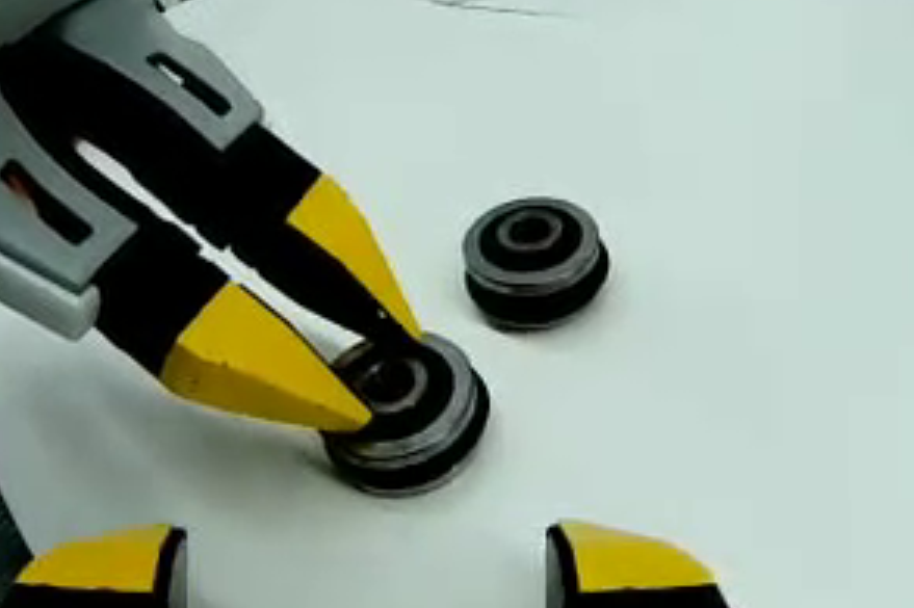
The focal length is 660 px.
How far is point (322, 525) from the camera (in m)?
0.153
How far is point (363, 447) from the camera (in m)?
0.148
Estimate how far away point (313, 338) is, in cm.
21.0
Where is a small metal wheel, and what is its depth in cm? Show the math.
Pixel: (534, 260)
Edge pixels: (466, 285), (599, 241)
Size in pixels = √((599 - 466)² + (285 - 241)²) = 140 px
True size ≈ 4.2 cm
Distance = focal length × true size / size in pixels = 660 × 4.2 / 140 = 19.8 cm
